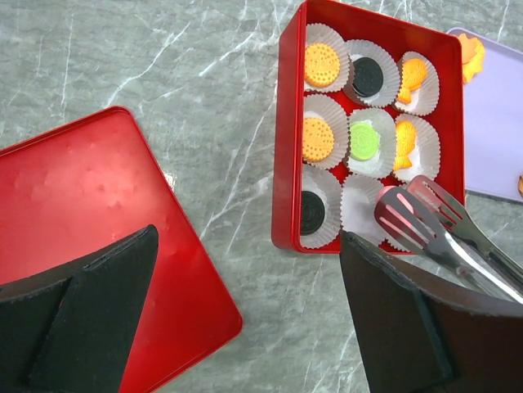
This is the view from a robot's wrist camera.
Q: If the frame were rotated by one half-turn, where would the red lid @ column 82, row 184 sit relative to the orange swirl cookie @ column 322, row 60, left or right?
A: right
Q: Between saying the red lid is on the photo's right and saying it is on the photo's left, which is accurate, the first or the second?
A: the second
